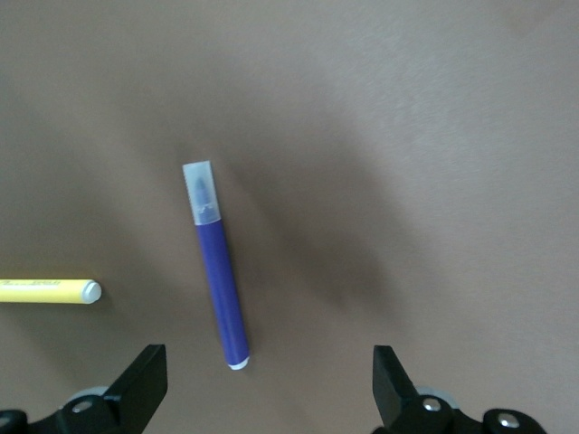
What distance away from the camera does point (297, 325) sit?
0.220 metres

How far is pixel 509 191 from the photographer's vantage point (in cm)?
18.3

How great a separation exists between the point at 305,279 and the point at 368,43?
5.27 inches

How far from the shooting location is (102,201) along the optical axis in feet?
0.717

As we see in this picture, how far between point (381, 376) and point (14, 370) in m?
0.280

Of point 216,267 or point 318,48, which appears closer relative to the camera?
point 318,48

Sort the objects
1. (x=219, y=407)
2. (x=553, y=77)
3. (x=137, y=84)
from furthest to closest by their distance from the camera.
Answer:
(x=219, y=407) > (x=137, y=84) > (x=553, y=77)

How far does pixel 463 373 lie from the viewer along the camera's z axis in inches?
8.31

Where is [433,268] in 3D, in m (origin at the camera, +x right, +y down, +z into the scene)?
(0.080, 0.027, 0.199)

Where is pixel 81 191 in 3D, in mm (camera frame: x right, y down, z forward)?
(-132, -19, 219)

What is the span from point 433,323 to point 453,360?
0.028 metres

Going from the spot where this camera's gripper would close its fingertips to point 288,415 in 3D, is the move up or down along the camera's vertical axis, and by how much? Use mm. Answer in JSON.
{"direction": "down", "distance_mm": 70}

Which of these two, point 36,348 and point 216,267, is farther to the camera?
point 36,348

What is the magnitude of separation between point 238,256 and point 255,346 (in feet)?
0.204

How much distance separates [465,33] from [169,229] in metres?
0.193

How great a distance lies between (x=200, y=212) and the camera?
0.202 metres

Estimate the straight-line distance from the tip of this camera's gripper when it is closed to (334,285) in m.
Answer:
0.062

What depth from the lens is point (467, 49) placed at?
0.171 meters

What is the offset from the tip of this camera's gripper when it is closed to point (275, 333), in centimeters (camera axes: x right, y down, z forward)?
(0.0, 0.9, 5.9)

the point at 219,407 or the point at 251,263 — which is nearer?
the point at 251,263

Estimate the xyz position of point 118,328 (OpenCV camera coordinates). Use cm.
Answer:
(-12.0, 7.4, 23.9)

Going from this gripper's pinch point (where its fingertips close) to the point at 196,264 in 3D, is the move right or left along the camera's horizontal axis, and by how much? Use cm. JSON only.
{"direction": "left", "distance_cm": 5.0}

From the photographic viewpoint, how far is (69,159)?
21.5cm

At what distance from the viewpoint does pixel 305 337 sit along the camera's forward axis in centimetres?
22.1

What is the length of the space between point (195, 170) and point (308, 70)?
82mm

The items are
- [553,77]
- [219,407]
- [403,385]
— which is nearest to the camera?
[403,385]

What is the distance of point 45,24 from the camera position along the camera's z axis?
198 millimetres
